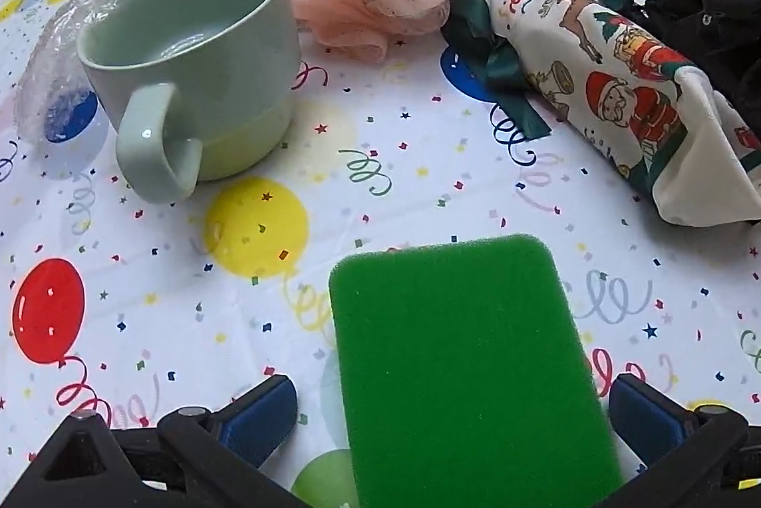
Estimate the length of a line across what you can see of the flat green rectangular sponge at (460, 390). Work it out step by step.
True span ≈ 6.1 cm
Opposite edges: (344, 405), (590, 375)
Apparent span = √((590 - 344)² + (405 - 375)²) = 248 px
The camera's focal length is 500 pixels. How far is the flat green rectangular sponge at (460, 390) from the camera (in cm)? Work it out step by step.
Distance from the camera = focal length × true span / apparent span = 500 × 6.1 / 248 = 12.3 cm
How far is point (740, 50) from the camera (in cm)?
19.3
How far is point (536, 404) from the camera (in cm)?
11.4
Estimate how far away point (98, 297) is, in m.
0.162
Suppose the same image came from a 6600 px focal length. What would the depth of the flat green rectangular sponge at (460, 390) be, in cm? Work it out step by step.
Distance from the camera = focal length × true span / apparent span = 6600 × 6.1 / 248 = 162.3 cm
